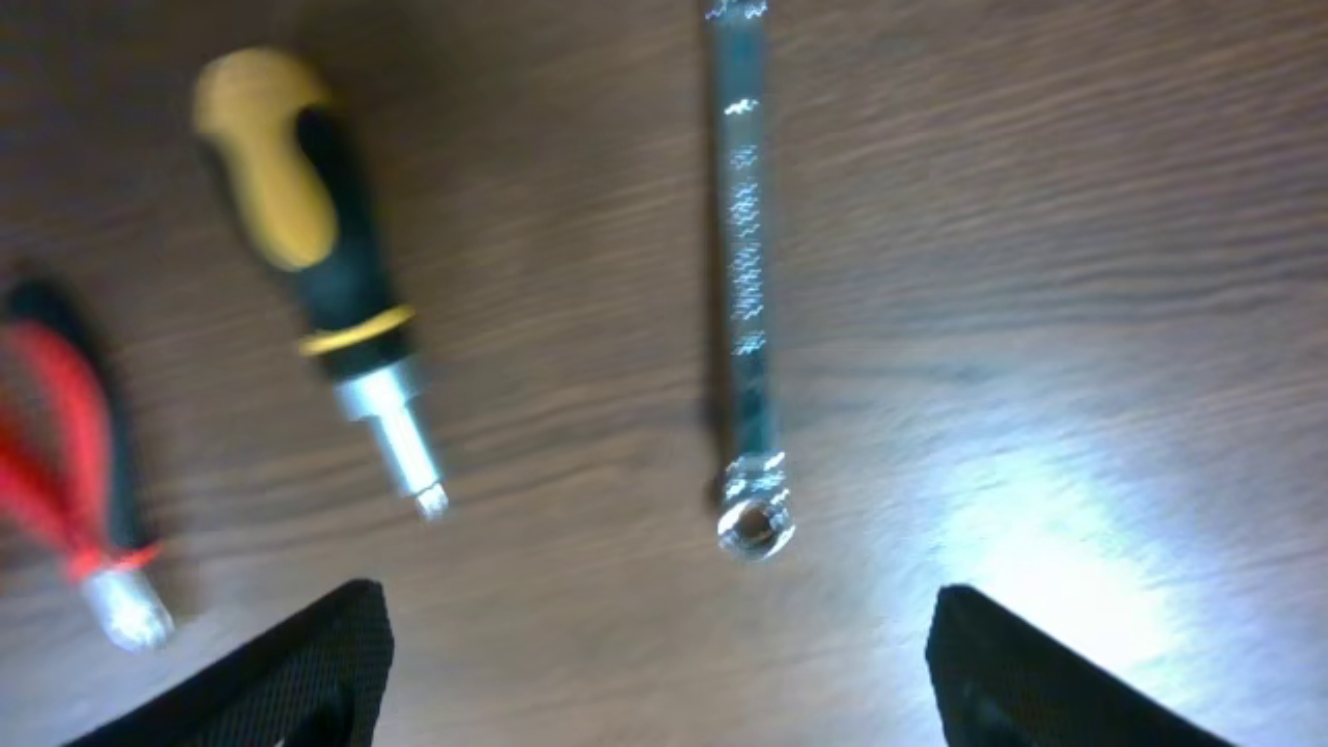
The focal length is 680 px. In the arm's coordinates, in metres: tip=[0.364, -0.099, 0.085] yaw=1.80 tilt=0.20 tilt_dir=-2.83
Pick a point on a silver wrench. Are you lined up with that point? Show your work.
Silver wrench: pixel (754, 501)
Where the gripper would land: (665, 419)
Gap right in the image ~ 0.025 m
Gap up in the image ~ -0.024 m
Image right, in the arm's axes = (cos(yaw), sin(yaw)) = (cos(1.80), sin(1.80)) = (-0.227, 0.974)
Image up, in the arm's axes = (-sin(yaw), cos(yaw)) = (-0.974, -0.227)
Move = gap right * image right + gap up * image up = 0.025 * (-0.227, 0.974) + (-0.024) * (-0.974, -0.227) = (0.018, 0.030) m
Target = tip + move = (0.364, -0.099) + (0.018, 0.030) = (0.382, -0.069) m
Distance to move = sqrt(0.018**2 + 0.030**2) = 0.035 m
Lined up (within 0.02 m)? 0.035 >= 0.02, so no
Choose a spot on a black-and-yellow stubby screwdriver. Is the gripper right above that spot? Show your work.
Black-and-yellow stubby screwdriver: pixel (270, 131)
Where the gripper would land: (665, 419)
Gap right in the image ~ -0.087 m
Gap up in the image ~ 0.073 m
Image right, in the arm's axes = (cos(yaw), sin(yaw)) = (cos(1.80), sin(1.80)) = (-0.227, 0.974)
Image up, in the arm's axes = (-sin(yaw), cos(yaw)) = (-0.974, -0.227)
Move = gap right * image right + gap up * image up = -0.087 * (-0.227, 0.974) + 0.073 * (-0.974, -0.227) = (-0.051, -0.101) m
Target = tip + move = (0.364, -0.099) + (-0.051, -0.101) = (0.313, -0.200) m
Distance to move = sqrt((-0.051)**2 + (-0.101)**2) = 0.113 m
Lined up (within 0.02 m)? 0.113 >= 0.02, so no
